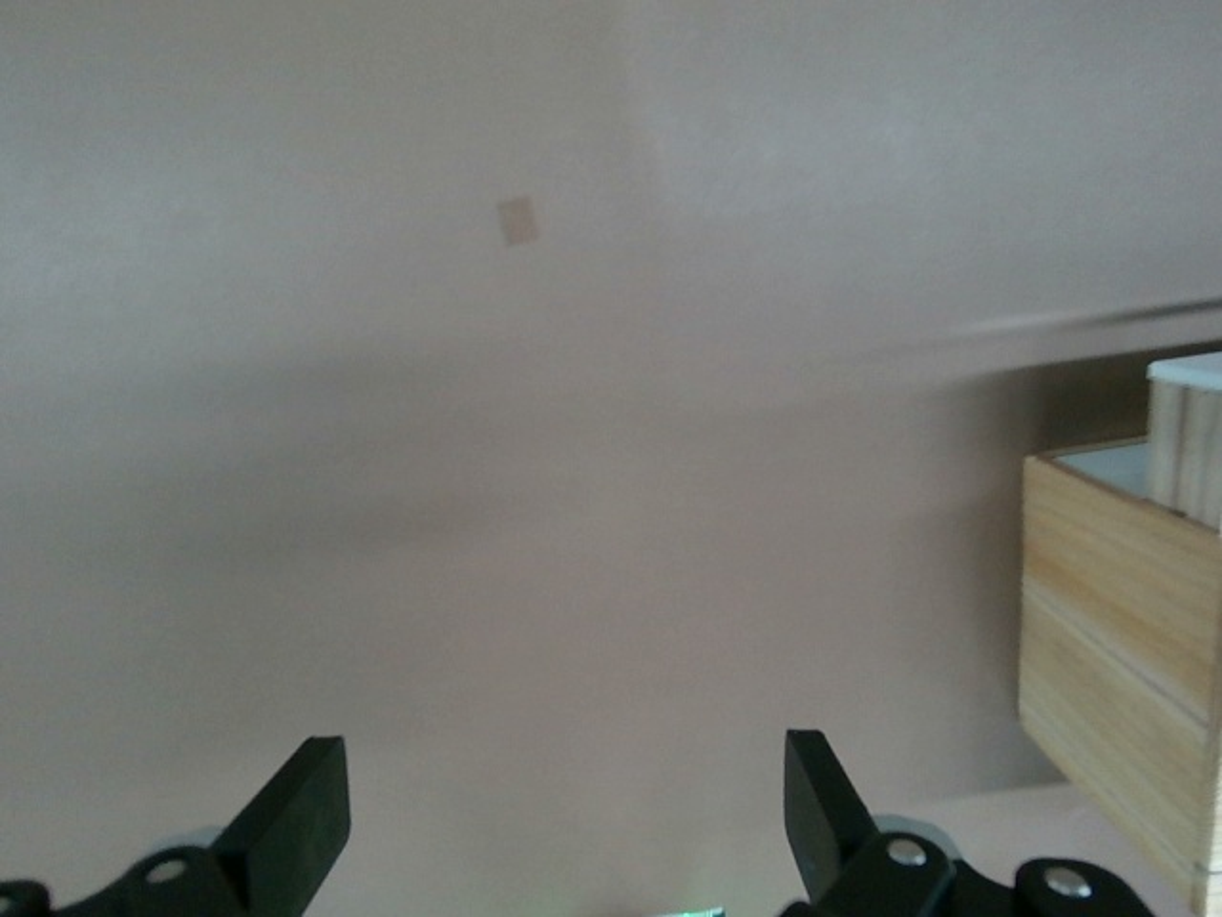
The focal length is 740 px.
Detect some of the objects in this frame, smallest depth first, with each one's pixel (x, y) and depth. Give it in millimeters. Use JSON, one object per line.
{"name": "light wooden box", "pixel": [1184, 469], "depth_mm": 436}
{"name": "light wooden box", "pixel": [1121, 650], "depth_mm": 496}

